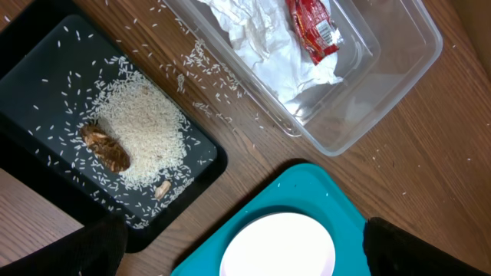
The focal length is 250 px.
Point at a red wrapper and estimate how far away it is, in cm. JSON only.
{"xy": [317, 33], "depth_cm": 31.4}
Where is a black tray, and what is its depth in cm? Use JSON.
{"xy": [38, 60], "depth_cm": 28.1}
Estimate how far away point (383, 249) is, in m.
0.083
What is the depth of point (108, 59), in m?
0.295
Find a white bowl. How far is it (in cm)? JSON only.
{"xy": [281, 246], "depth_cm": 39.3}
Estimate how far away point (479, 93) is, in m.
0.422
